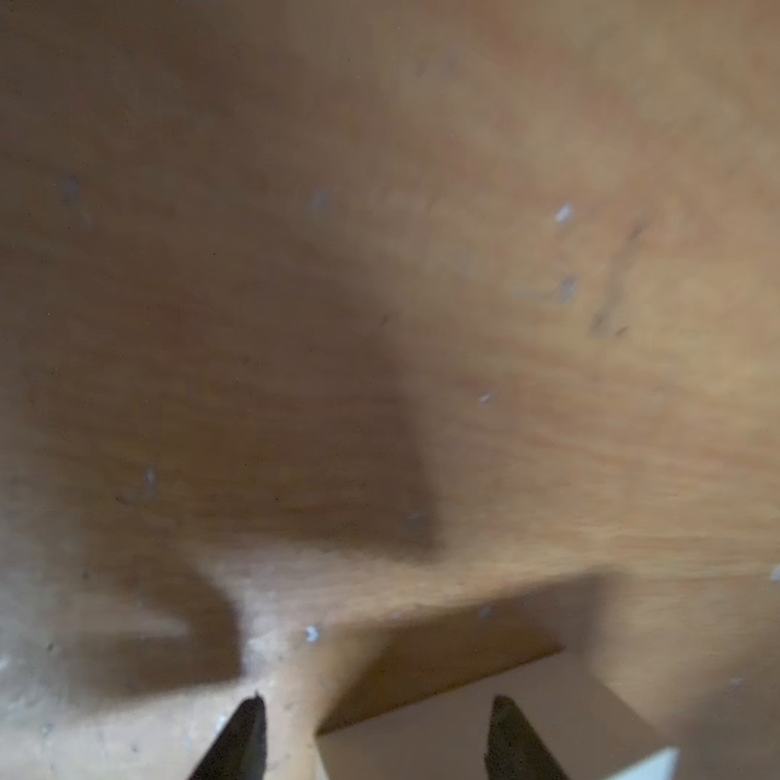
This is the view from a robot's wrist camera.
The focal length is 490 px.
TCP lateral offset to the small white box @ x=400, y=767 = Right 0.9 centimeters.
depth of the small white box @ x=400, y=767 = 10.7 centimeters.
